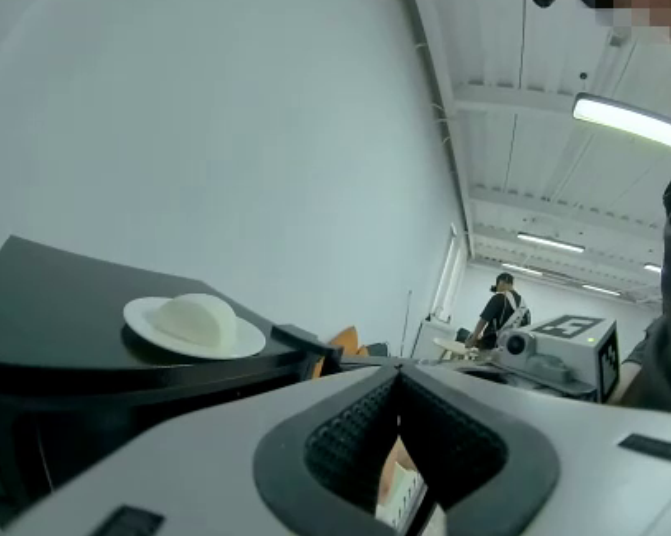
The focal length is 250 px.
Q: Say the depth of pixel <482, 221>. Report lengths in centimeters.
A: 386.8 cm
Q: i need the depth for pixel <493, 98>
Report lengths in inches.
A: 55.1 in
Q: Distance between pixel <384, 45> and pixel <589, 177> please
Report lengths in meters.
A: 2.611 m
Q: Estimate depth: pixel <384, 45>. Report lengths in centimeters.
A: 104.0 cm
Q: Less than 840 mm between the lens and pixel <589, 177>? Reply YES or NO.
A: NO
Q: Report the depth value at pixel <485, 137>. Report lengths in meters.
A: 2.043 m
